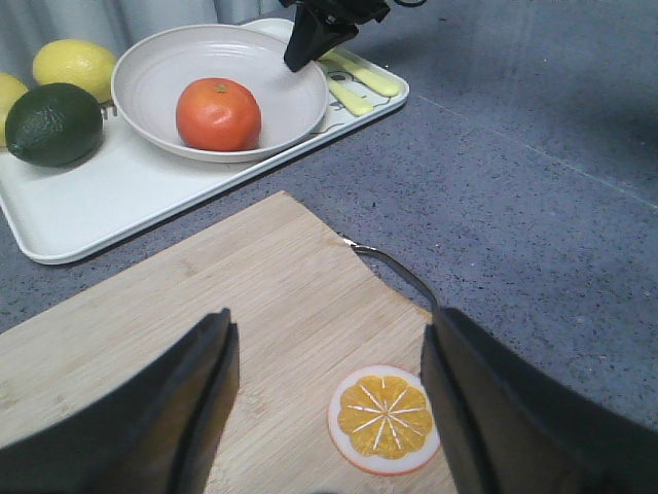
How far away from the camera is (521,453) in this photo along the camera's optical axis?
7.4cm

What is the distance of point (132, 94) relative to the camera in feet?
1.57

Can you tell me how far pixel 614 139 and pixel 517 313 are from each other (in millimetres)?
230

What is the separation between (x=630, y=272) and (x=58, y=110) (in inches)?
17.87

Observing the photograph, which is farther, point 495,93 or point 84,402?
point 495,93

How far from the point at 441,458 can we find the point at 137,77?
0.43 m

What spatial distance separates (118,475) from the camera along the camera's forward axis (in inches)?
2.51

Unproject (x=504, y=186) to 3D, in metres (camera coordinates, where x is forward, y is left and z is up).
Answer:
(0.414, -0.143, 0.031)

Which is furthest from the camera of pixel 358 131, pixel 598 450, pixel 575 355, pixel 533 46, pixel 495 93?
pixel 533 46

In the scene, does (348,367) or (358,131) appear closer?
(348,367)

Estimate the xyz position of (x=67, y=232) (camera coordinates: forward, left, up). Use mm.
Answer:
(393, 203, -6)

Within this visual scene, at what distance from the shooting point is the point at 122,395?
7.9 centimetres

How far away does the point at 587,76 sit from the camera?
541 millimetres

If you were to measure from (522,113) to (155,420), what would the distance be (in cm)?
49.1

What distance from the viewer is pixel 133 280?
33.8 centimetres

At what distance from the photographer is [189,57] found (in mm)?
537

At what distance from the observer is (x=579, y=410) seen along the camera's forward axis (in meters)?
0.07

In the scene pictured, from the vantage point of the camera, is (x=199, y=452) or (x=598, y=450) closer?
(x=598, y=450)

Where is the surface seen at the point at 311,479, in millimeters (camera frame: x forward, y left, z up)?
(242, 9, -121)

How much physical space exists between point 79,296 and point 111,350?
0.173ft

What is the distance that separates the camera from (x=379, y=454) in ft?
0.81

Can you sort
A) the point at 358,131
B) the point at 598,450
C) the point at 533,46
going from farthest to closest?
the point at 533,46 > the point at 358,131 > the point at 598,450

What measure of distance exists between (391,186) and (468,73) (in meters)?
0.22
